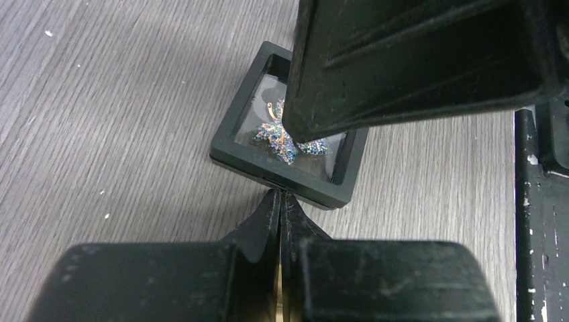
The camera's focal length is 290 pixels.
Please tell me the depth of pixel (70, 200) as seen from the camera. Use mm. 133 millimeters
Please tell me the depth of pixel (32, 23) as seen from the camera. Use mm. 151 millimeters
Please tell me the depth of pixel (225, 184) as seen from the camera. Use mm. 150 millimeters
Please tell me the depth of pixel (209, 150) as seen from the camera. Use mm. 153 millimeters
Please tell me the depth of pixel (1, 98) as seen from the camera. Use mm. 139 millimeters
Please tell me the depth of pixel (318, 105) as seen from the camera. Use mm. 98 millimeters
